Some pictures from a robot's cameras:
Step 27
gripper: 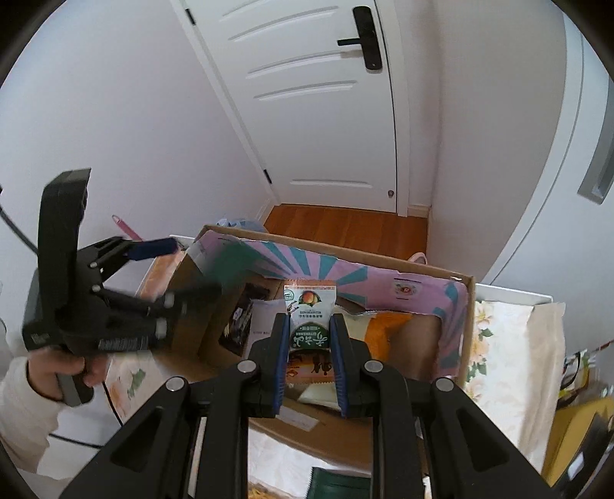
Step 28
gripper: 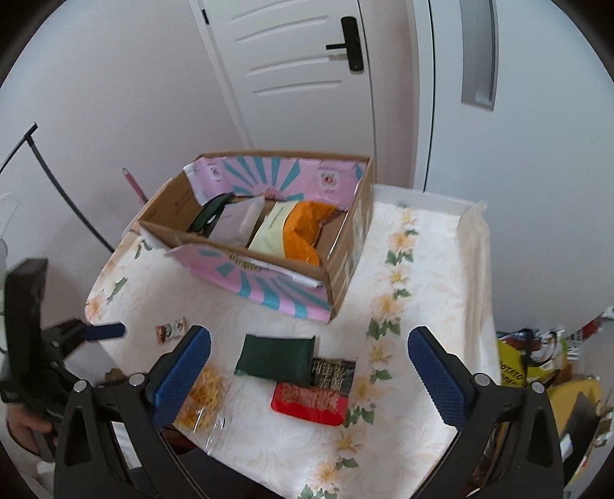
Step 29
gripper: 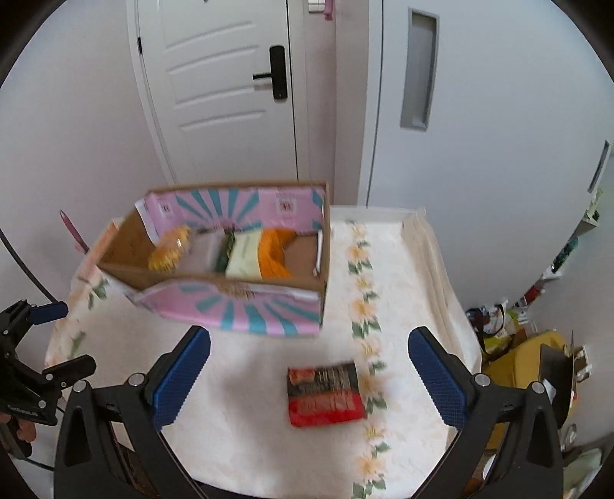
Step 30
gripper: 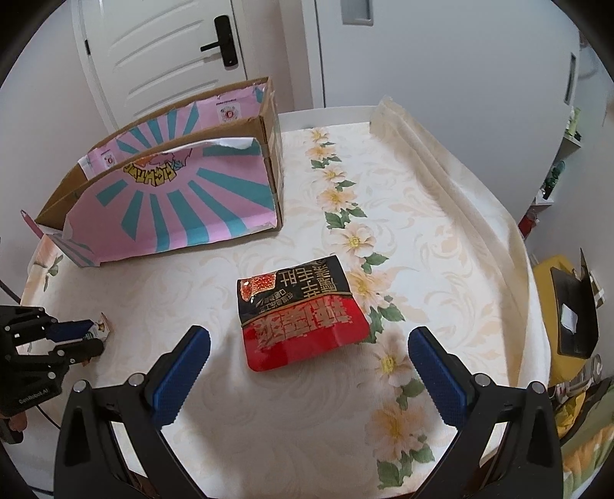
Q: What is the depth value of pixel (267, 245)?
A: 194 mm
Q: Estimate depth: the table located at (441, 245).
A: 176 mm
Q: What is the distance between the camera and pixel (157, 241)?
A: 191 mm
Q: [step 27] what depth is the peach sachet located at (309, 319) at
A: 118 mm
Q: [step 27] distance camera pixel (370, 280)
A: 219 mm
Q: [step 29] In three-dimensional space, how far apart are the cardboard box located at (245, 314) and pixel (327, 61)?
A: 1050 mm
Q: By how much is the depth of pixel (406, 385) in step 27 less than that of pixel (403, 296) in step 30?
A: 91 mm
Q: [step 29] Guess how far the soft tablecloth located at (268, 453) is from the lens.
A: 183 mm
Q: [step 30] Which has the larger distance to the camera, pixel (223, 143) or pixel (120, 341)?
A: Pixel (120, 341)
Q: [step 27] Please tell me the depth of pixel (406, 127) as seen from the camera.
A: 805 mm
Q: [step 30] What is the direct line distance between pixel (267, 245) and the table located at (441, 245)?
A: 147 mm
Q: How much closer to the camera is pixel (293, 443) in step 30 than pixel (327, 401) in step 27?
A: 96 mm
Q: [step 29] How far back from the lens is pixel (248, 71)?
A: 772 mm
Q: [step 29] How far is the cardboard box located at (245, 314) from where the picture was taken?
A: 257 mm
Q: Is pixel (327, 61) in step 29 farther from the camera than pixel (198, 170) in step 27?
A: No
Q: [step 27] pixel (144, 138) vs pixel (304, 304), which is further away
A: Pixel (144, 138)
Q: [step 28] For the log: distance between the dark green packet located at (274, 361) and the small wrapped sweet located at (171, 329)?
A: 168 mm
